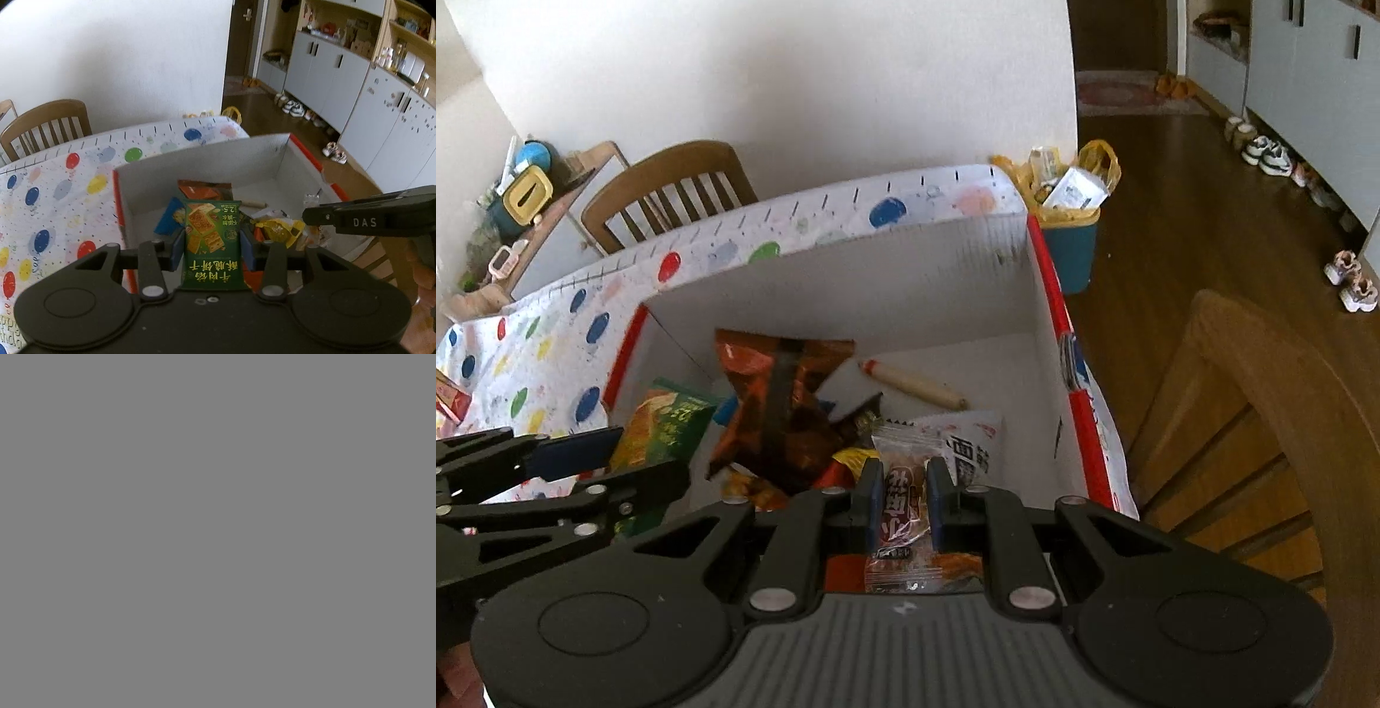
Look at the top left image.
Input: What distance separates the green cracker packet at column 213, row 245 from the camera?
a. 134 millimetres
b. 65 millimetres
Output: a
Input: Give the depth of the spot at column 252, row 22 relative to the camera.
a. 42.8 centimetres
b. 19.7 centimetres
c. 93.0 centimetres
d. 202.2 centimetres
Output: d
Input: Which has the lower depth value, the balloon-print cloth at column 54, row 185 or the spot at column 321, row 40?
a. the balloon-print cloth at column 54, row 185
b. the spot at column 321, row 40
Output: a
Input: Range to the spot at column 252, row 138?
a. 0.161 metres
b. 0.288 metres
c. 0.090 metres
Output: b
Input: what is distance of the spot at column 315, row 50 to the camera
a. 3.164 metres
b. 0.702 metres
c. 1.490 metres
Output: c
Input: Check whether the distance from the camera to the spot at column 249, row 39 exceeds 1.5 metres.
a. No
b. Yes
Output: b
